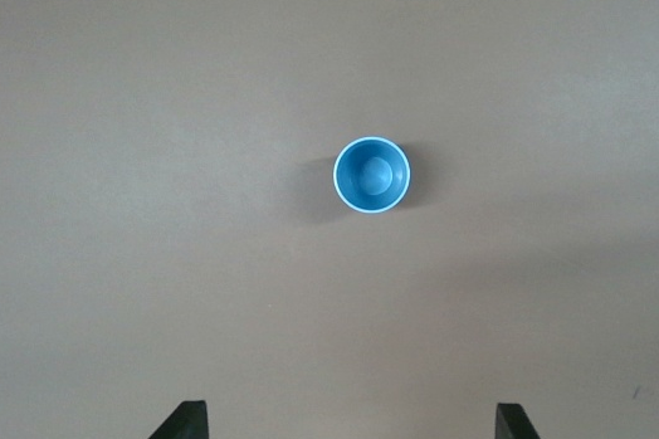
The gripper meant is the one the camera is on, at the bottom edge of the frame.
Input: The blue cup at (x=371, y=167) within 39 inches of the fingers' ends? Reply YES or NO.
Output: YES
